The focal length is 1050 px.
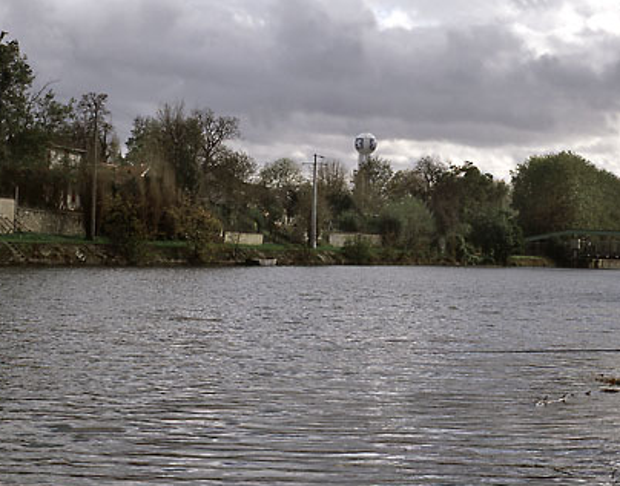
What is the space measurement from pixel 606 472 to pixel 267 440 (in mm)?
3946

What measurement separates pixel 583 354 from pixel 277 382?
31.4 ft

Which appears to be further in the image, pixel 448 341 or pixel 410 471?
pixel 448 341

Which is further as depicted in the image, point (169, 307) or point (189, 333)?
point (169, 307)

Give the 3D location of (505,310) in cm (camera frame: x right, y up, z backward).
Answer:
(793, -274, -4219)

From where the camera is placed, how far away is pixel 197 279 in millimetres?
60955

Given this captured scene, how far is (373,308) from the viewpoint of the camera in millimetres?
40261

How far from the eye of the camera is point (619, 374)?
20.6 metres

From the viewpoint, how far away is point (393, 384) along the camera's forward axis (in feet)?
59.9

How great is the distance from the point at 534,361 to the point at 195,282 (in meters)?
36.2

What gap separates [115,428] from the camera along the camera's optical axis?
521 inches

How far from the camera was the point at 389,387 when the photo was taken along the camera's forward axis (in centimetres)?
1785

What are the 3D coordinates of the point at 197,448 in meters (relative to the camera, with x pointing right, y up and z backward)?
(-1.29, -2.35, -12.14)

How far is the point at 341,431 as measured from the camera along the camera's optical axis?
43.8ft

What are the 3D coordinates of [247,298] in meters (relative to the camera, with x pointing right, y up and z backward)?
(-2.60, -2.32, -44.30)

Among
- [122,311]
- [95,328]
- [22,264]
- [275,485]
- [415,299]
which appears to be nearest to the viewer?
[275,485]

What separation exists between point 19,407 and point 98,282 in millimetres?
37070

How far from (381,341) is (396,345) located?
3.72ft

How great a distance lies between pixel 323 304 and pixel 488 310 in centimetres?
664

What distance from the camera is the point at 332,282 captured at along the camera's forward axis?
65.3m

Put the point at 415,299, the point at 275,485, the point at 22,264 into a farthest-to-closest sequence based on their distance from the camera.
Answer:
the point at 22,264 > the point at 415,299 > the point at 275,485

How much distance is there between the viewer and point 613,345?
1075 inches

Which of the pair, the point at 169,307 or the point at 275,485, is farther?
the point at 169,307
